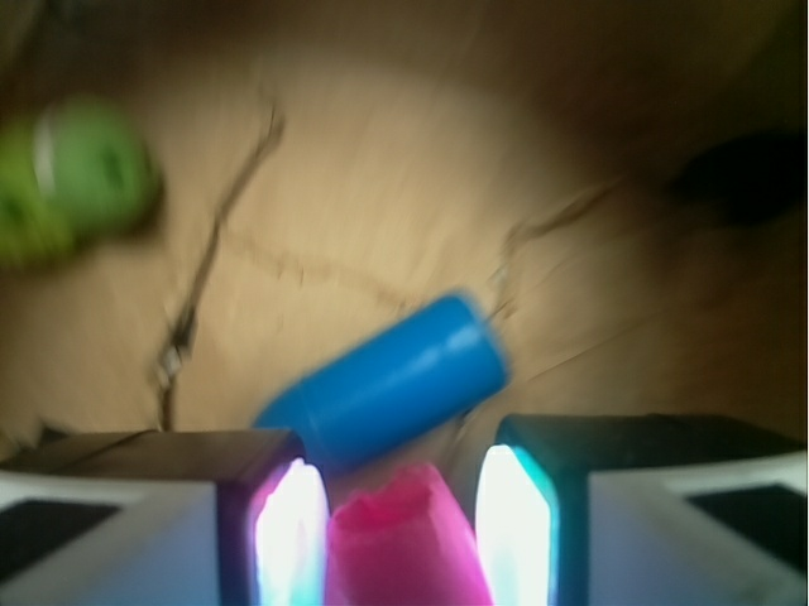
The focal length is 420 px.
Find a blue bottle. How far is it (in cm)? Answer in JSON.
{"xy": [387, 379], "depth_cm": 11.6}
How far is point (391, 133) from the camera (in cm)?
14.8
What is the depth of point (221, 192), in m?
0.15
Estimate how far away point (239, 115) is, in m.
0.15
